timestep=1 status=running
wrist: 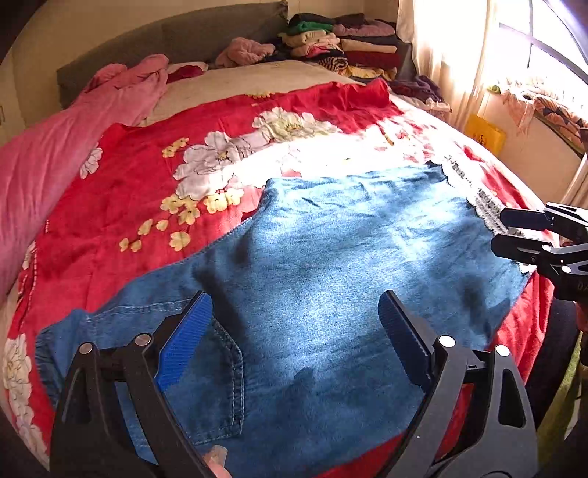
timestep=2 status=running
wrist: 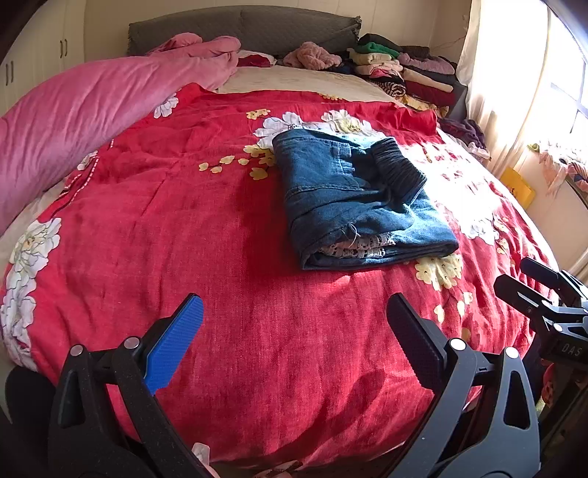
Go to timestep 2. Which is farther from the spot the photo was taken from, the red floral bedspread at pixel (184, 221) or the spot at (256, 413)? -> red floral bedspread at pixel (184, 221)
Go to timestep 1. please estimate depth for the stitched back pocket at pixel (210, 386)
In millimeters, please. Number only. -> 113
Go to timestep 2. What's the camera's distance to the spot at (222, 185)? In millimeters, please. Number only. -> 244
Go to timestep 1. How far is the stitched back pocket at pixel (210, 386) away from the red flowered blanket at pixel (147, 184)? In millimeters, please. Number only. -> 264
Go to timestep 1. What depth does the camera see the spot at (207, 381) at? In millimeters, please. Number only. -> 114
